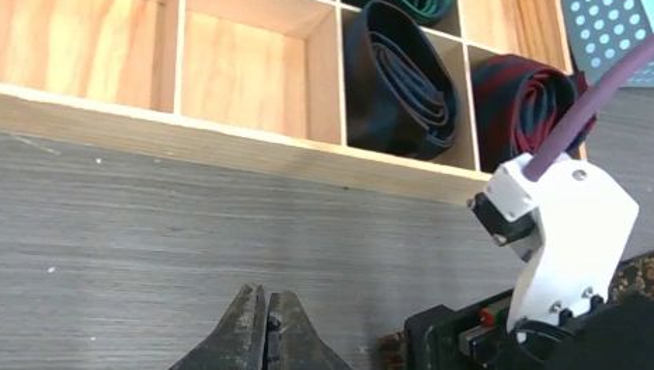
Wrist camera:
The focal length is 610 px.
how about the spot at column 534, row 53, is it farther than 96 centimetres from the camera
no
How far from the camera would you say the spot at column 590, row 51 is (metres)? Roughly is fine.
~0.59 metres
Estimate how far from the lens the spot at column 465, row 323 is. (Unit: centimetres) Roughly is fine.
~27 centimetres
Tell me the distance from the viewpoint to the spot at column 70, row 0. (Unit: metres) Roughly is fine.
~0.38 metres
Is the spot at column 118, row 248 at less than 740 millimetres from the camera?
yes
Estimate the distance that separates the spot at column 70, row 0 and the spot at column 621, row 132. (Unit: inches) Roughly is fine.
~20 inches
